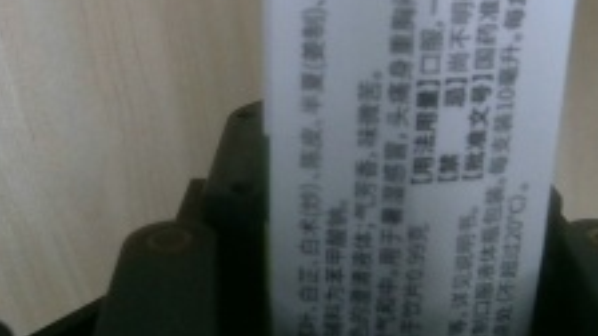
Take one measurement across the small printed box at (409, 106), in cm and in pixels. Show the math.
True span ≈ 3.1 cm
Opposite edges: (265, 106), (559, 106)
Span in pixels = 559 - 265 = 294 px
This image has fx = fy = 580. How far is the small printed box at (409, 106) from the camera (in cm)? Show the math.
Depth = focal length · true span / span in pixels = 580 · 3.1 / 294 = 6.1 cm
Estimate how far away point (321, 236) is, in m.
0.063
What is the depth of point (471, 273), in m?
0.065
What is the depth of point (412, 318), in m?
0.066
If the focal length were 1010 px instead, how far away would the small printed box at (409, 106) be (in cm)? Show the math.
Depth = focal length · true span / span in pixels = 1010 · 3.1 / 294 = 10.6 cm
